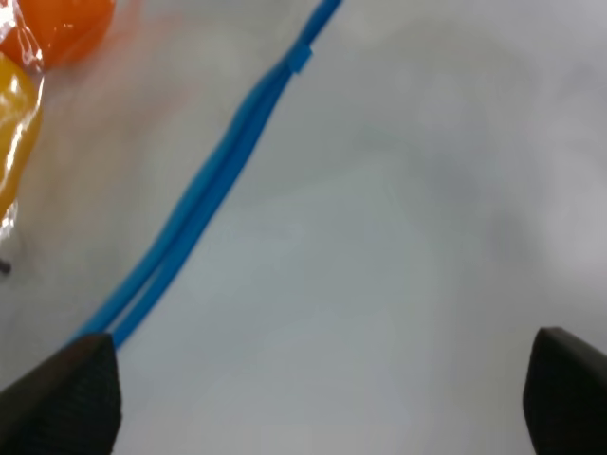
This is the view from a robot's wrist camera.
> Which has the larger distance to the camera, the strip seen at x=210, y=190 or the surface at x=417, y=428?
the strip seen at x=210, y=190
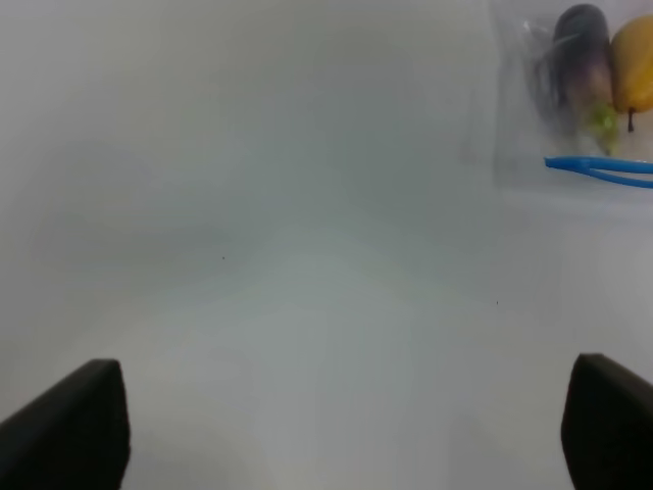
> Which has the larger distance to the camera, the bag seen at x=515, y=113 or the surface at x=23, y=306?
the bag seen at x=515, y=113
